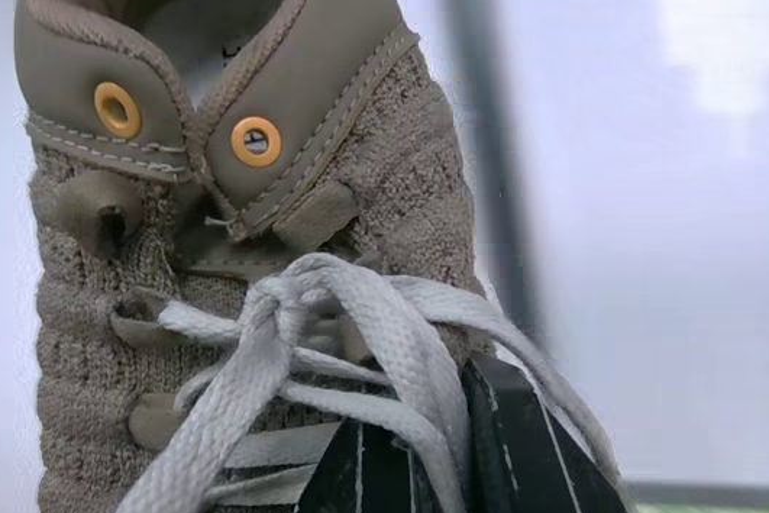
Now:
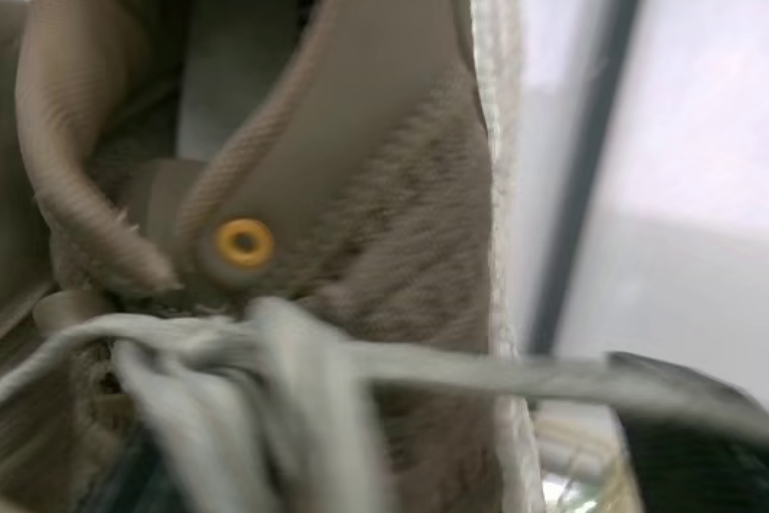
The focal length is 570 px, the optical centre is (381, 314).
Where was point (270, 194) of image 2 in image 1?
moved
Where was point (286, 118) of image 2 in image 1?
moved
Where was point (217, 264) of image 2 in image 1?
moved
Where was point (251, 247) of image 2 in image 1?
moved
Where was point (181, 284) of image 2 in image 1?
moved
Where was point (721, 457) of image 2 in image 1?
on the gripper
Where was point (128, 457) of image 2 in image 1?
on the gripper
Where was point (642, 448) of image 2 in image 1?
on the gripper
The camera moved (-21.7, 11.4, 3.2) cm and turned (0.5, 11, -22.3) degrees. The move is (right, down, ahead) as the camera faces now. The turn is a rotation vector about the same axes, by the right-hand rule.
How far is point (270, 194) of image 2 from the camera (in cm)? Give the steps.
Same point in image 1: it moved, so can't triangulate
Depth by eye ≈ 7.8 cm
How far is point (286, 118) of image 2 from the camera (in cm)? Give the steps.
Same point in image 1: it moved, so can't triangulate
Depth by eye ≈ 7.8 cm
